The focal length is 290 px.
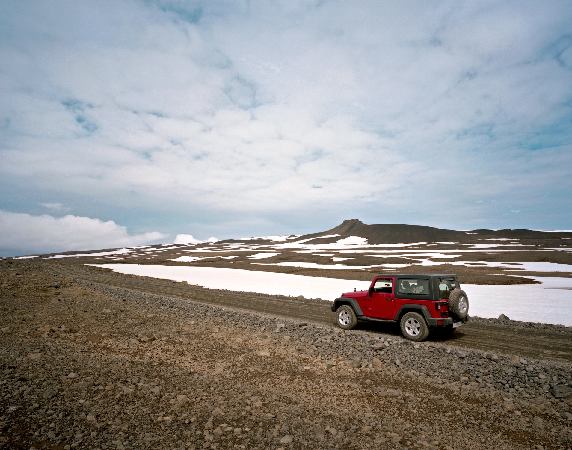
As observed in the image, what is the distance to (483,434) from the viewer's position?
17.3ft

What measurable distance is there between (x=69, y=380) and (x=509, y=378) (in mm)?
10533

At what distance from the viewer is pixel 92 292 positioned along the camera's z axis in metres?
20.8

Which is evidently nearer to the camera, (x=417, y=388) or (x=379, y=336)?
(x=417, y=388)

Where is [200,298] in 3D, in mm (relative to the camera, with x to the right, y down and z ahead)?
(-6610, 5740, 22478)

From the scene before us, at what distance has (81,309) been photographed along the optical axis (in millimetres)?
14374

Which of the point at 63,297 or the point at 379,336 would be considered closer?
the point at 379,336

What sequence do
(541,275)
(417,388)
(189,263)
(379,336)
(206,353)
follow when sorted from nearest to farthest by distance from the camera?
1. (417,388)
2. (206,353)
3. (379,336)
4. (541,275)
5. (189,263)

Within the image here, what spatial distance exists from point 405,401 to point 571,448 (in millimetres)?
2637

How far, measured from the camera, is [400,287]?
11.6 m

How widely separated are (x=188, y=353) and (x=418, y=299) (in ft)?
27.2

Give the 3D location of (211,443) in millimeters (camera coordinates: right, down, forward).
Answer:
(-1220, 3600, 4806)

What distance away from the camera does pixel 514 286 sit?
33.1 metres

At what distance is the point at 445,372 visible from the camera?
26.0 ft

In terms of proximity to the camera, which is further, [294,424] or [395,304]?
[395,304]

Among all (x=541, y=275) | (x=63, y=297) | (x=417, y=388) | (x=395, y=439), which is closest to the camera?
(x=395, y=439)

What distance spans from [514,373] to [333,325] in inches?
296

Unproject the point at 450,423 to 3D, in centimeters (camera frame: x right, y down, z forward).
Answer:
(314, 381, 560)

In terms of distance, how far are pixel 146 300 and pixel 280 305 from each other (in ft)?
29.1

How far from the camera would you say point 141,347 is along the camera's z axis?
9340 mm

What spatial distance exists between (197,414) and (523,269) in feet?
220

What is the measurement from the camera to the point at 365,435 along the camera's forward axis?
204 inches

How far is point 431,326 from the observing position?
1047 cm
